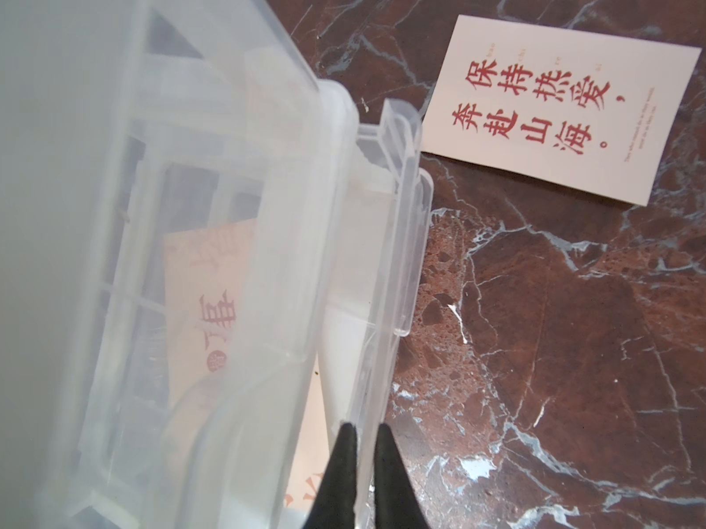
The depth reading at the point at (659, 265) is 17.1 cm.
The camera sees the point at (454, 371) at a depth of 20.5 cm.
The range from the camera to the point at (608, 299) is 17.9 cm.
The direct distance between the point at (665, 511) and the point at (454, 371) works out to 13.4 cm.
